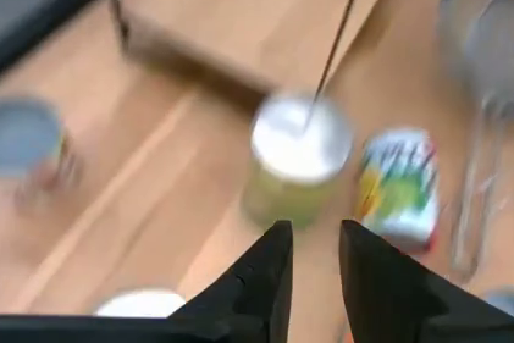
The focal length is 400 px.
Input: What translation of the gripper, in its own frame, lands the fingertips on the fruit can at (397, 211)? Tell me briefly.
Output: Move 3.0 in right, 2.8 in down and 6.2 in forward.
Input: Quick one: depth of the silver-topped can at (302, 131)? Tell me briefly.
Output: Looks like 10.2 in.
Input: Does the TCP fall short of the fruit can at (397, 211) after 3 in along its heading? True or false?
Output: true
